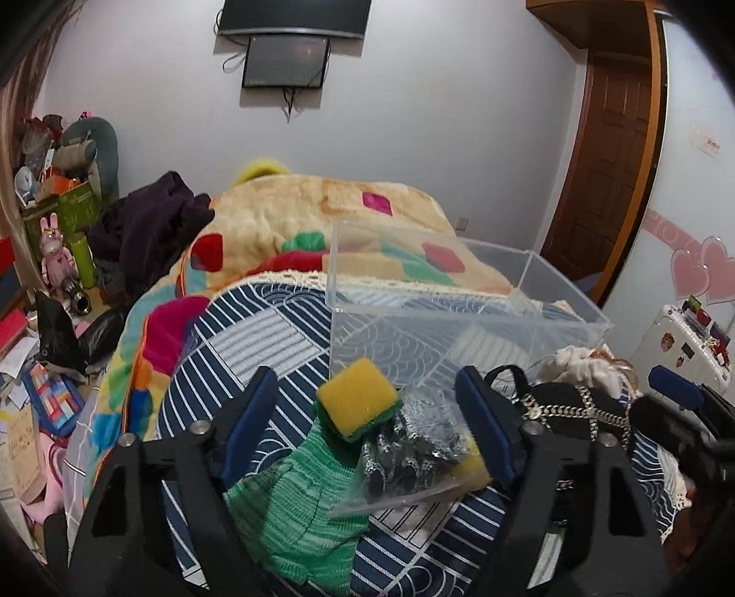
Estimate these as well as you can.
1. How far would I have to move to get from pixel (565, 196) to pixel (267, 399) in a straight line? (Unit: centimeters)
~244.6 centimeters
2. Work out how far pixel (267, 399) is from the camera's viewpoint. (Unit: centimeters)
~9.2 centimeters
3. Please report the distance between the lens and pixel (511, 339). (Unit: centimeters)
~18.2 centimeters
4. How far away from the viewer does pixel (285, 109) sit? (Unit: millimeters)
~1152 millimeters
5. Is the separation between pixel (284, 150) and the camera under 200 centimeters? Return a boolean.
True
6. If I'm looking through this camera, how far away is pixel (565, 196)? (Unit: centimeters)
~173.7 centimeters
